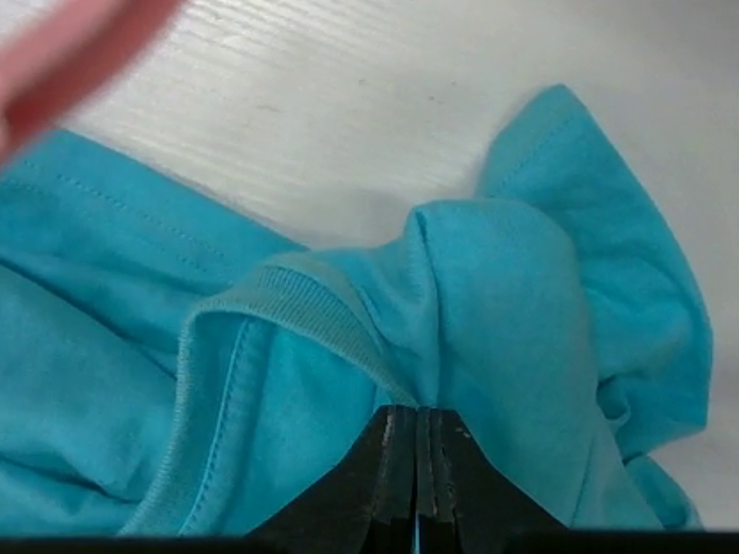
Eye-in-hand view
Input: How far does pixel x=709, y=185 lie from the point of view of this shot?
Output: Around 20.1 cm.
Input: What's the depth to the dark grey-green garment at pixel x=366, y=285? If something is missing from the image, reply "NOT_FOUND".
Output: NOT_FOUND
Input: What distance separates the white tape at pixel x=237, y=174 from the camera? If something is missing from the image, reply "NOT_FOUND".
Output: NOT_FOUND
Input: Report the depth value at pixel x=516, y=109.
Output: Around 19.5 cm.
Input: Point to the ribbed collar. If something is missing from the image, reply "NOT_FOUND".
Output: x=308, y=315
